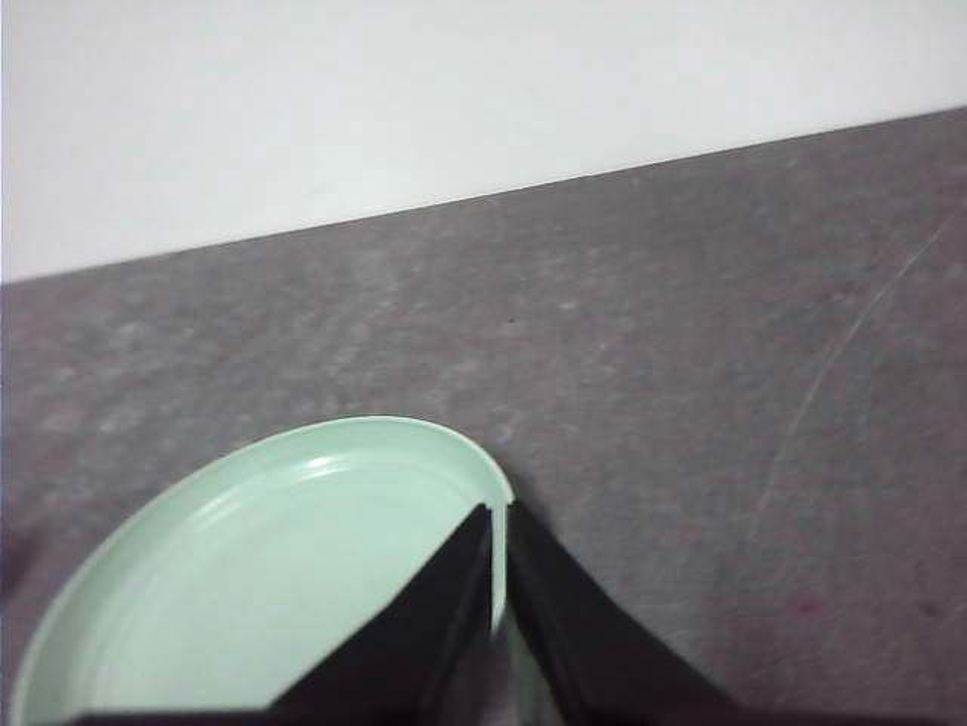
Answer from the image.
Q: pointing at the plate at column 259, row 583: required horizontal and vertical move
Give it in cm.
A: Left by 10.6 centimeters / down by 13.1 centimeters.
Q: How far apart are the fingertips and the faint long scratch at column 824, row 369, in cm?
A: 28.0 centimeters.
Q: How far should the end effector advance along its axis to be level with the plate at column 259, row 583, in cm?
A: 14.5 centimeters.
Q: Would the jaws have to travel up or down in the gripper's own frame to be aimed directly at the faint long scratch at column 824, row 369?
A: Down.
